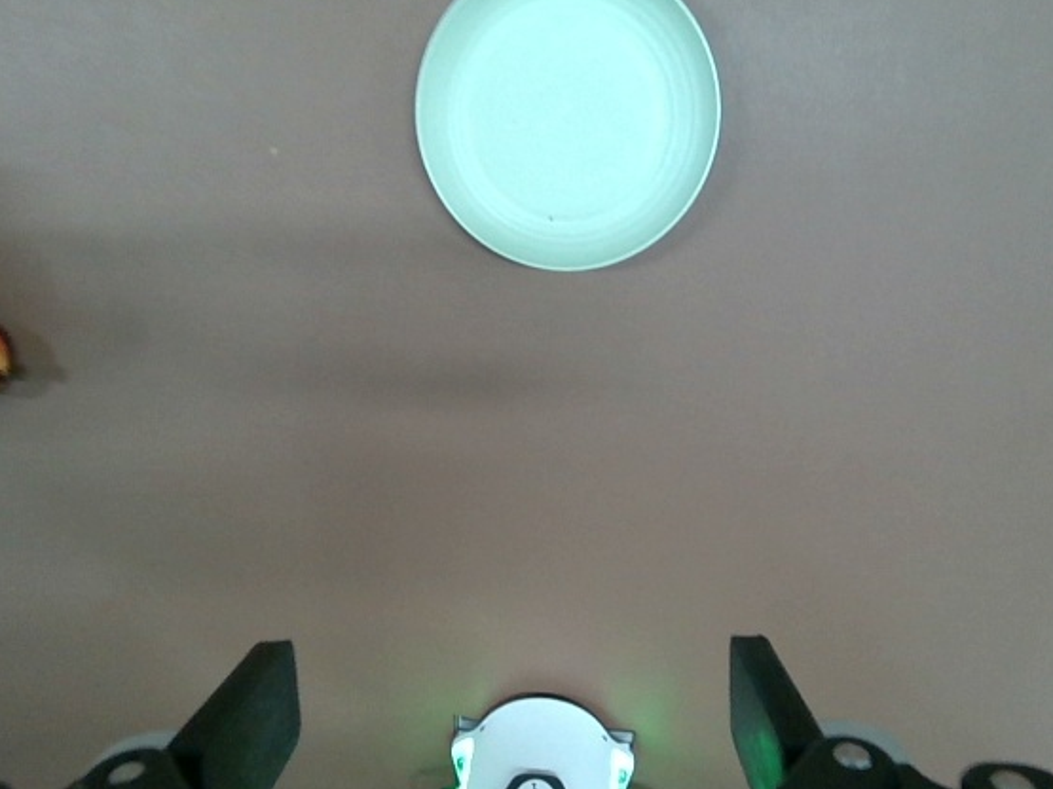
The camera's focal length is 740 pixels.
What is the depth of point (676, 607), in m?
0.70
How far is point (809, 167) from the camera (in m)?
0.56
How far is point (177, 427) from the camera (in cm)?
66.7
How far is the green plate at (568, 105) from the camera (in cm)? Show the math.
Real size ≈ 22.8 cm
Edge pixels: (416, 109), (720, 109)
Size in pixels = 720 - 416 = 304 px
Distance from the camera = focal length × real size / size in pixels = 740 × 22.8 / 304 = 55.5 cm
